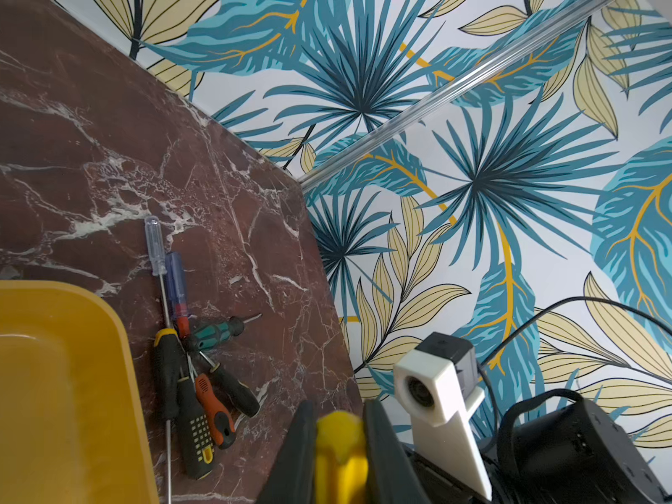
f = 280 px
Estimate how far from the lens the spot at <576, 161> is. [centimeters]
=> 64.0 centimeters
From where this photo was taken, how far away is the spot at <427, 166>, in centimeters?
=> 79.5 centimeters
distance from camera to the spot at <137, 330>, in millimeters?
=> 310 millimeters
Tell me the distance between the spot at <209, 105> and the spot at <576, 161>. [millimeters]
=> 829 millimeters
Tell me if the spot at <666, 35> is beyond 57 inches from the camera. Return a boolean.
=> false
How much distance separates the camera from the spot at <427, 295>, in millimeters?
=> 739 millimeters
